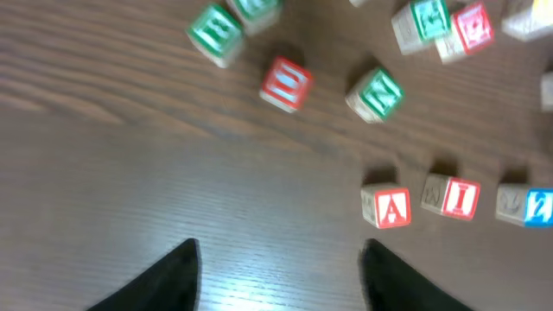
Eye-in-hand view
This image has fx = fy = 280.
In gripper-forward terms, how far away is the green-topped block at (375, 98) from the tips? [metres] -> Something like 0.148 m.
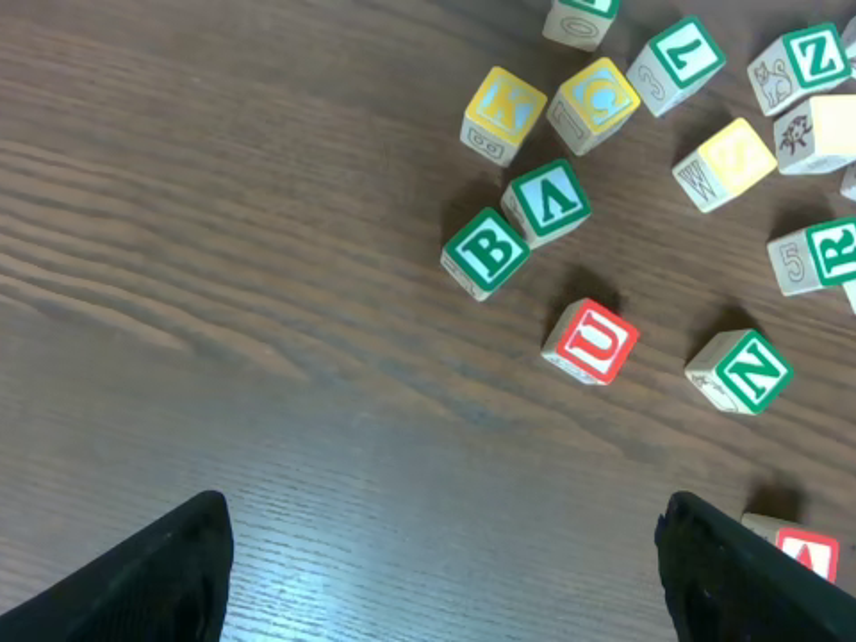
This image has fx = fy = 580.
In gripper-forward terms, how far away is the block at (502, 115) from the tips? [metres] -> Something like 0.217 m.
